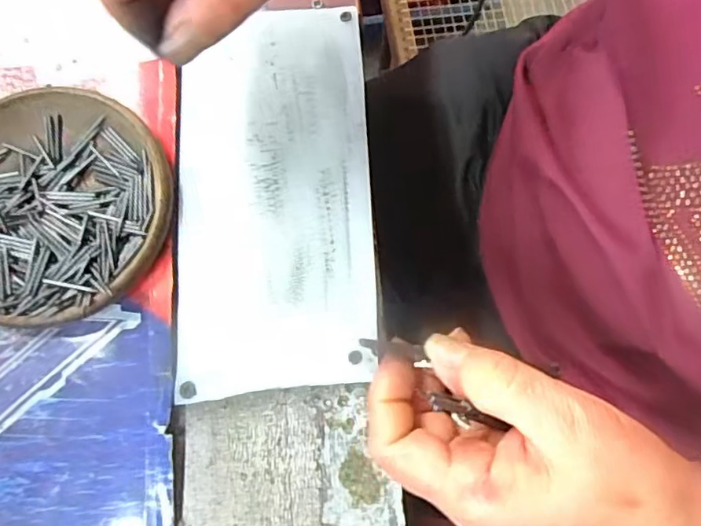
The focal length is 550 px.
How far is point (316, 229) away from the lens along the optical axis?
0.27 m

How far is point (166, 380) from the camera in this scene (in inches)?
9.86

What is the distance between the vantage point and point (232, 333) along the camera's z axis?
255 millimetres

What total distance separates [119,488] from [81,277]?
0.311 ft

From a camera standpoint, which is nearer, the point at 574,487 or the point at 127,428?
the point at 574,487

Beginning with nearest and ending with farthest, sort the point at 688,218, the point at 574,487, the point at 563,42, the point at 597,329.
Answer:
the point at 574,487
the point at 688,218
the point at 597,329
the point at 563,42

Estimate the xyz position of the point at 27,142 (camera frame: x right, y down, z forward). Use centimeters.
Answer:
(-15.9, -5.9, 27.6)

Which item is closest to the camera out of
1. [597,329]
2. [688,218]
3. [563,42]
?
[688,218]

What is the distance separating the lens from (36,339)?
26.0 centimetres

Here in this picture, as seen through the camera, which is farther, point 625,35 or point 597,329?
point 597,329

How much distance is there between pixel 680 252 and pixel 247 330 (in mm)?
203

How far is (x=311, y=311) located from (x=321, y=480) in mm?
75

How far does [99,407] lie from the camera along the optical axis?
25.2 centimetres

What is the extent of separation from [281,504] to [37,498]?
0.11m

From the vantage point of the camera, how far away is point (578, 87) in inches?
12.82

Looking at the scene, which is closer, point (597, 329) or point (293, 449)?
point (293, 449)

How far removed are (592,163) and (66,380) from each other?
0.942ft

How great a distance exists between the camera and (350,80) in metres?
0.28

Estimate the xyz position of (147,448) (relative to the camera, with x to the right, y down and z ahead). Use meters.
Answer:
(-0.090, 0.082, 0.245)

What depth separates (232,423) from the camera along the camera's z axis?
0.25 metres

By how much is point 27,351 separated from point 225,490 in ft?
0.37

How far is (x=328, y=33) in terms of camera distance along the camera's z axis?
290 millimetres

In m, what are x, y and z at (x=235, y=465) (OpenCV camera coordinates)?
(-0.052, 0.091, 0.249)
